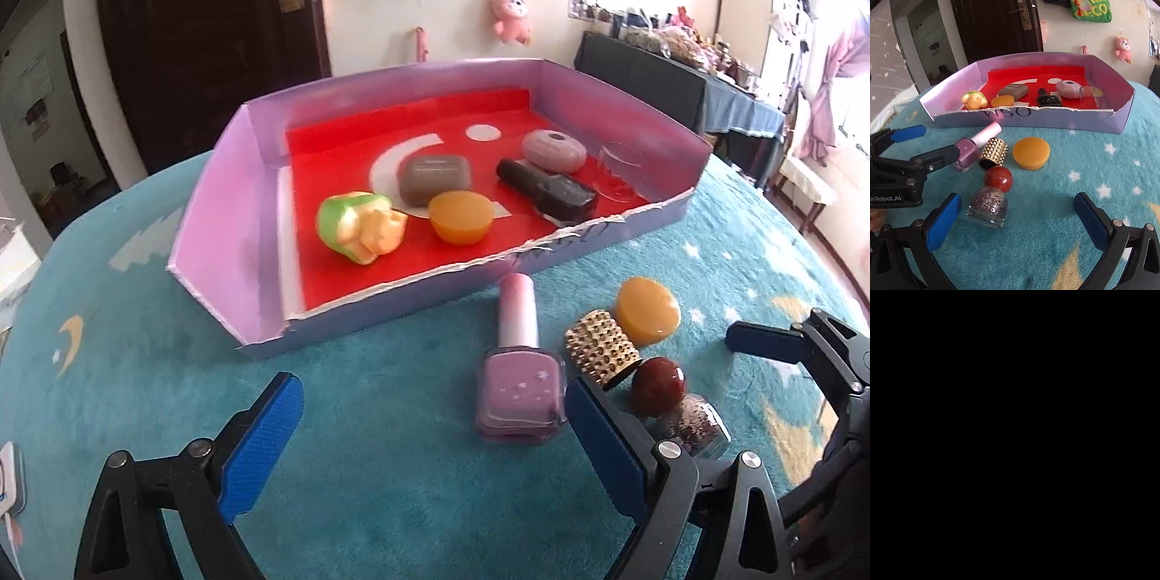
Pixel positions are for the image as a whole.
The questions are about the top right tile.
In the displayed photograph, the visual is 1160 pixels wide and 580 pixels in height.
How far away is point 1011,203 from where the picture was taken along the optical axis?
11.4cm

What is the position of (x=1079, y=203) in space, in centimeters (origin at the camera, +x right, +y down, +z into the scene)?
(5.0, 4.4, 9.1)

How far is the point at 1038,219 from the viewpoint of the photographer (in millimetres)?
99

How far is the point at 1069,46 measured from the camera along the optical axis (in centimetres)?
88.0

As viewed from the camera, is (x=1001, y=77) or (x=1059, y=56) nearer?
(x=1059, y=56)

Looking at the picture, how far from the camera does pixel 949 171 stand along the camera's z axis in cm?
15.3

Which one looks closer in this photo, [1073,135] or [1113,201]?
[1113,201]

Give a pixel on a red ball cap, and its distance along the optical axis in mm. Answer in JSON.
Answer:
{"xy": [998, 178], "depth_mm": 110}

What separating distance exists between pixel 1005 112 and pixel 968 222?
0.124 meters

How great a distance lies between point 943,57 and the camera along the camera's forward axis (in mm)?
2667

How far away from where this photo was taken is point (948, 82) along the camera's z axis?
0.246 m

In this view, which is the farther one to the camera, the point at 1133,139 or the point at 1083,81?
the point at 1083,81

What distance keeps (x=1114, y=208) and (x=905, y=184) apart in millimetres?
172

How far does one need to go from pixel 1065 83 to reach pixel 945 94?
230 mm

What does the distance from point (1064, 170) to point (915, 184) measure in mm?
132

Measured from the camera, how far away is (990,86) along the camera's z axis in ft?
1.047

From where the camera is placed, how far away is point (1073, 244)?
7.8 cm

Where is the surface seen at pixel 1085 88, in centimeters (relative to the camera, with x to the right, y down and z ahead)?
(12.2, -10.1, 20.2)
